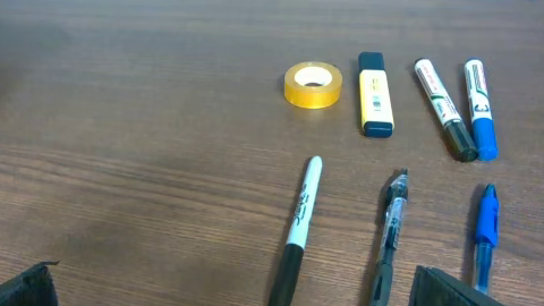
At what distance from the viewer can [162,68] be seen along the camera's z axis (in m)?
0.41

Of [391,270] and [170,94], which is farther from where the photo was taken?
[170,94]

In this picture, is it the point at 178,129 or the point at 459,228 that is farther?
the point at 178,129

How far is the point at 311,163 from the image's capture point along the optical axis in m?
0.29

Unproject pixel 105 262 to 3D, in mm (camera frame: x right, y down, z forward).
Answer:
(-112, 74, 239)

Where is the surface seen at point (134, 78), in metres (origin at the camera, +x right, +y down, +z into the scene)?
(-0.154, -0.083, 0.397)

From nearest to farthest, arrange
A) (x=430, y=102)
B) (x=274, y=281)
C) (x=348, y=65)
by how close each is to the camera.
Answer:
(x=274, y=281), (x=430, y=102), (x=348, y=65)

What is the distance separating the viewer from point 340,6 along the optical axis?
1.718 ft

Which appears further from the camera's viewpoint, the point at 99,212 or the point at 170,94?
the point at 170,94

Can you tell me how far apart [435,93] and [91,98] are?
342 millimetres

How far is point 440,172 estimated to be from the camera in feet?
0.98

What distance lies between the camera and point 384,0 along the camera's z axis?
1.748 ft

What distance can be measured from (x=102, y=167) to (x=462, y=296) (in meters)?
0.29

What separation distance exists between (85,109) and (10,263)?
0.17 m

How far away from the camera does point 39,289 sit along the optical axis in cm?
8.2

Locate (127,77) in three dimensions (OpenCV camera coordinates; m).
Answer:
(-0.163, -0.085, 0.399)

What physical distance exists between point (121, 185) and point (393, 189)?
21.0 cm

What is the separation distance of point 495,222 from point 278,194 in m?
0.15

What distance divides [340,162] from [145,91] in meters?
0.22

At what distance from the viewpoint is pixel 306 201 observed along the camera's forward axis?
26.5 centimetres

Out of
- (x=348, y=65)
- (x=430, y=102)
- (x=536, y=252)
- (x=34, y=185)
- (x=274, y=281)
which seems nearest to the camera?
(x=274, y=281)

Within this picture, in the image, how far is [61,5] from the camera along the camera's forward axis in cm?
54.8

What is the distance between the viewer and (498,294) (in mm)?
232
